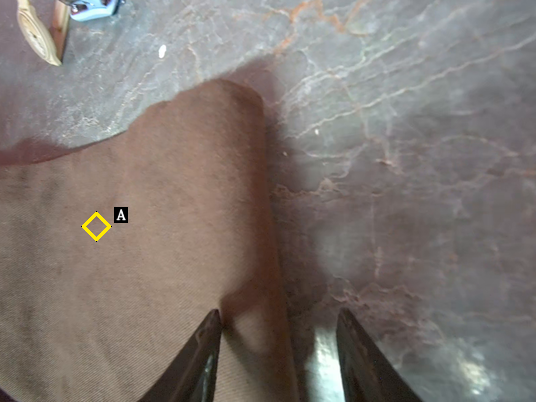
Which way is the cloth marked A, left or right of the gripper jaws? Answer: Left
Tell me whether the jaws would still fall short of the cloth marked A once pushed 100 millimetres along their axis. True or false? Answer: False
